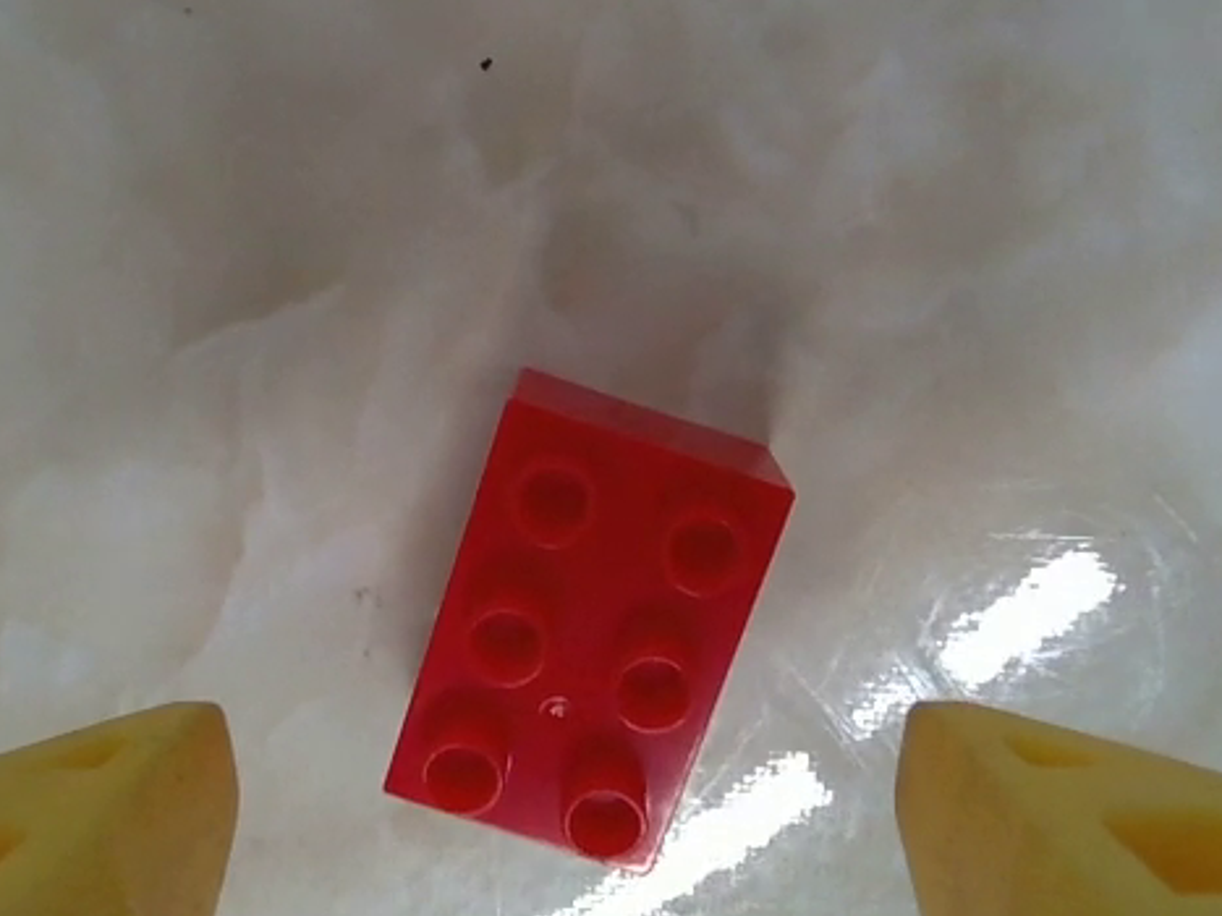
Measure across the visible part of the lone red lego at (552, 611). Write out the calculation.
Real span ≈ 3.1 cm
Opposite edges: (449, 578), (728, 669)
Span in pixels = √((728 - 449)² + (669 - 578)²) = 293 px
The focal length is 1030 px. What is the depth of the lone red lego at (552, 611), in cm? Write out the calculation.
Depth = focal length · real span / span in pixels = 1030 · 3.1 / 293 = 10.9 cm
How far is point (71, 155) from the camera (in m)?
0.123
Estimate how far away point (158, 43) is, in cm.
12.0
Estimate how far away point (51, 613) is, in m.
0.134
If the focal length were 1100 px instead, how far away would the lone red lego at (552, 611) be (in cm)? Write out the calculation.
Depth = focal length · real span / span in pixels = 1100 · 3.1 / 293 = 11.6 cm
